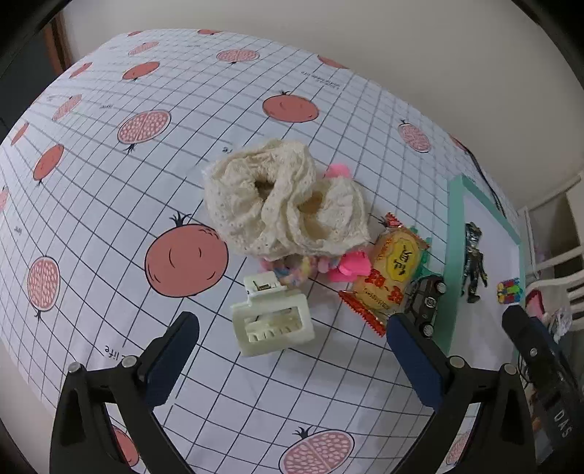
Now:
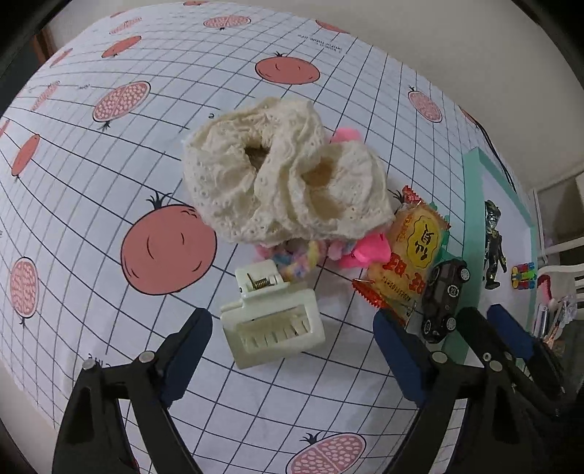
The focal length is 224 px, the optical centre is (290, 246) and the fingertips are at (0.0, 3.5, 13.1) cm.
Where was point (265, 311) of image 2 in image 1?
[266, 309]
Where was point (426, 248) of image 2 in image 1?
[404, 265]
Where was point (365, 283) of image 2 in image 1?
[350, 294]
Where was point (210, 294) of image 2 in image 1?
[220, 299]
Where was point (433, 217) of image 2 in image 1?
[412, 238]
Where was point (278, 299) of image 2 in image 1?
[277, 301]
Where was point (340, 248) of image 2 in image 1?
[327, 263]
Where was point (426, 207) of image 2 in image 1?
[405, 230]
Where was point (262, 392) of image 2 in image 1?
[260, 385]
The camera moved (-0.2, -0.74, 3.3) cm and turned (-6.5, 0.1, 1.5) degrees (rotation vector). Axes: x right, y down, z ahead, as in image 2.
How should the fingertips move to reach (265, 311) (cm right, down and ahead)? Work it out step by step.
Same point in image 1: (266, 309)
Lens distortion: small
Corrected for the turn = (266, 309) rotated by (6.5, -0.1, -1.5) degrees = (267, 283)
Disparity in y = 283 - 311 = -28 px
Pixels from centre = 283 - 246 = 37 px
Depth = (focal length * move down - pixels from centre * move ahead) / disparity = (224 * (-0.74) - 37 * 3.3) / (-28) = (-165.76 - 122.1) / (-28) = -287.86 / (-28) = 10.3 cm
Right of the camera = (x - centre x) * depth / focal length = (265 - 290) * 10.3 / 224 = -1.1 cm
Down from the camera = (y - centre y) * depth / focal length = (311 - 246) * 10.3 / 224 = 3.0 cm
From the fingertips = (right, down, depth) - fingertips = (-1.1, 3.0, 10.3) - (0.0, 3.5, 13.1) = (-1.1, -0.5, -2.8) cm
Between the fingers? maybe
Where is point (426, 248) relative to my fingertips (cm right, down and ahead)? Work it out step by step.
Same point in image 1: (404, 265)
Lens distortion: too large to triangulate
Depth by eye: about 14.3 cm
Right of the camera: about 10.0 cm
Down from the camera: about 0.1 cm
From the fingertips = (right, down, depth) - fingertips = (10.0, 0.1, 14.3) - (0.0, 3.5, 13.1) = (10.0, -3.4, 1.2) cm
Between the fingers? no
